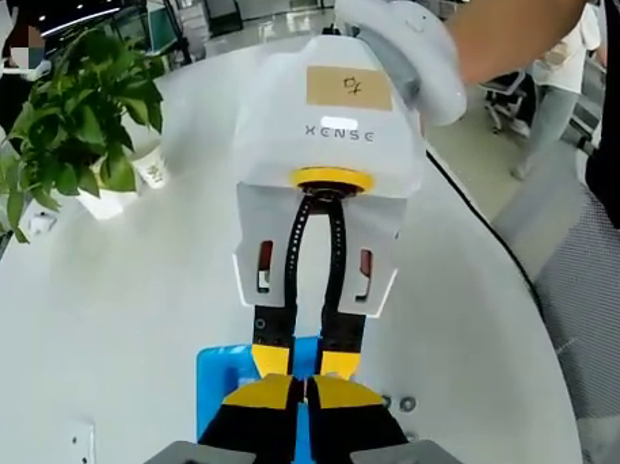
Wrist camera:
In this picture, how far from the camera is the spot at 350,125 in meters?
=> 0.078 metres
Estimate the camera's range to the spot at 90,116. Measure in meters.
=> 0.268 metres
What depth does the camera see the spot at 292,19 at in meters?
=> 4.234 metres
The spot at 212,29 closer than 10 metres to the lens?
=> yes
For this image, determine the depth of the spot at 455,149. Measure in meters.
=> 1.648 metres
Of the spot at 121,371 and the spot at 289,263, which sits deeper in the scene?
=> the spot at 121,371
